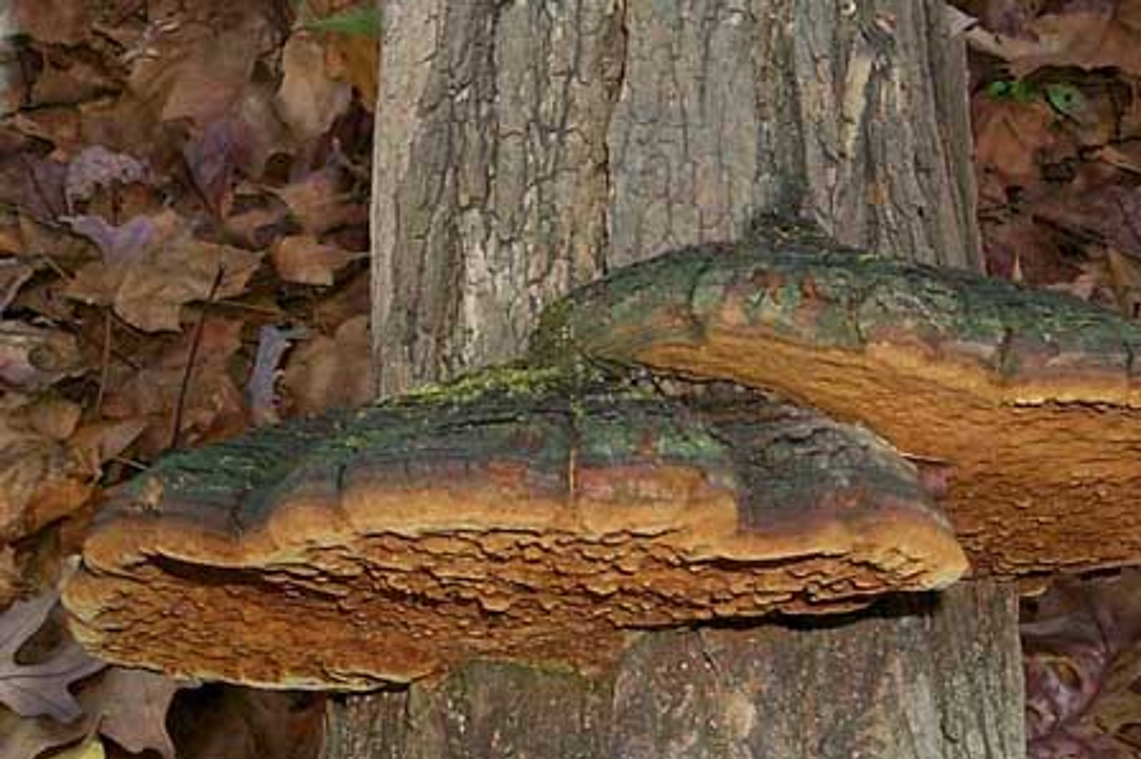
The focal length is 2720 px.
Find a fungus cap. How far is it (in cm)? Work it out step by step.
Location: (500, 528)
Edge pixels: (72, 581), (920, 490)
Apparent span = √((920 − 72)² + (581 − 490)²) = 853 px
Real span ≈ 25.2 cm
Distance from the camera = focal length × real span ÷ apparent span = 2720 × 25.2 ÷ 853 = 80.4 cm
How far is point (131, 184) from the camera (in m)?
1.65
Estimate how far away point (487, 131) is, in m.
0.98
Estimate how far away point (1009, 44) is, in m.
1.67
